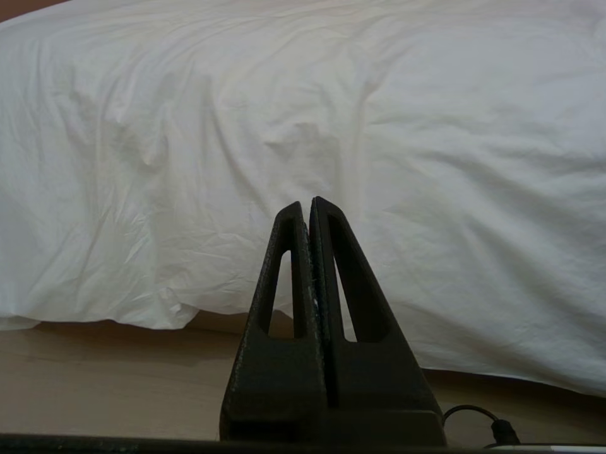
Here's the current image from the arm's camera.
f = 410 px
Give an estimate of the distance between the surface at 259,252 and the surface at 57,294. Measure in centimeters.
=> Just about 33.2 cm.
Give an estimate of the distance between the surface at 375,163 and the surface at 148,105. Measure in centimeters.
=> Just about 30.6 cm.
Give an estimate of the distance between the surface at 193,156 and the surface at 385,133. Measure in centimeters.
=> Just about 24.0 cm.
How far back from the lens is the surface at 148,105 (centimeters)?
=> It's 53.5 cm away.
